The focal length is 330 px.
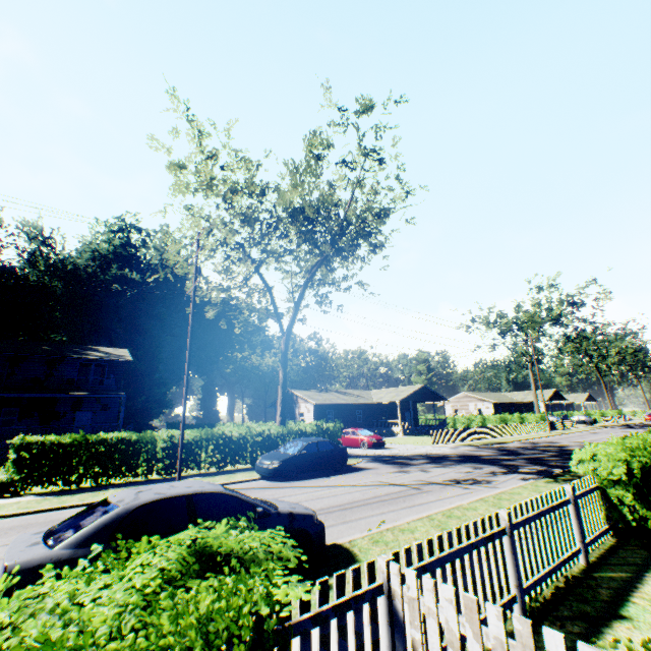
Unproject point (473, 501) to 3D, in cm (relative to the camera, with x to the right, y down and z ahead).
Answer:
(445, 531, 979)

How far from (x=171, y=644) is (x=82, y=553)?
368 cm

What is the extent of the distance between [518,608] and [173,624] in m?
4.91

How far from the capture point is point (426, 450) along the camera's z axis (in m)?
24.6

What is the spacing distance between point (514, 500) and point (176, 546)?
10.7 m

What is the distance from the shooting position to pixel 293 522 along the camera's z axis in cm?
589

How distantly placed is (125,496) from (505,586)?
5.66 m

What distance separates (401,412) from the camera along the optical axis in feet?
163

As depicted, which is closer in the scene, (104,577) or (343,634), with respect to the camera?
(104,577)

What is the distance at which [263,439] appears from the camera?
19484mm

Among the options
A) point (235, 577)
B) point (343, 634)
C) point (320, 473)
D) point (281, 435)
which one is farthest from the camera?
point (281, 435)

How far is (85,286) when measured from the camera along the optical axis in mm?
50844

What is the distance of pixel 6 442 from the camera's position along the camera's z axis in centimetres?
2284

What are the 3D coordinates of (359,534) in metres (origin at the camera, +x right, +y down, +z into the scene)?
(0.77, 4.75, 7.40)

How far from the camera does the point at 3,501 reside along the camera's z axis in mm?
11852

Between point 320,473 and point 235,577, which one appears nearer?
point 235,577

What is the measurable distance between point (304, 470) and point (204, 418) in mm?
65567

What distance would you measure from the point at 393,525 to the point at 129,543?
7.18 m

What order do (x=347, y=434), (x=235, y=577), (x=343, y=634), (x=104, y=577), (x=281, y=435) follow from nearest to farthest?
1. (x=235, y=577)
2. (x=104, y=577)
3. (x=343, y=634)
4. (x=281, y=435)
5. (x=347, y=434)

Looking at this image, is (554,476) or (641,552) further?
(554,476)

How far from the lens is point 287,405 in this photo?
149 ft

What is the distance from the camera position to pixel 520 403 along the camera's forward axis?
220 feet

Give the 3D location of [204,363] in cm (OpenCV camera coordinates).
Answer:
(-2297, 727, 6203)
